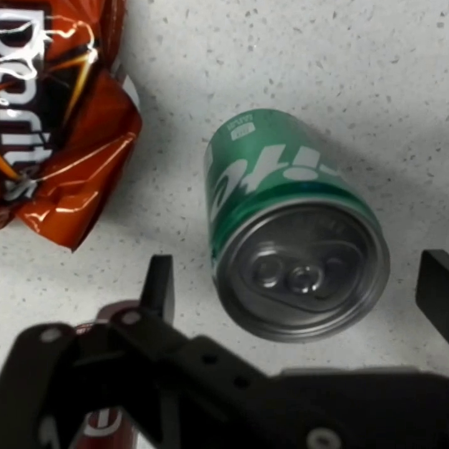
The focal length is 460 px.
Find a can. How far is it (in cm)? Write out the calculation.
Pixel: (296, 236)
Endpoints: (210, 232), (374, 216)
Apparent size = √((374 - 210)² + (232 - 216)²) = 165 px
Real size ≈ 4.8 cm
Depth = focal length · real size / apparent size = 460 · 4.8 / 165 = 13.4 cm
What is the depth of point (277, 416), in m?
0.076
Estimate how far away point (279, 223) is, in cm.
12.7
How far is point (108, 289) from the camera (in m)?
0.264
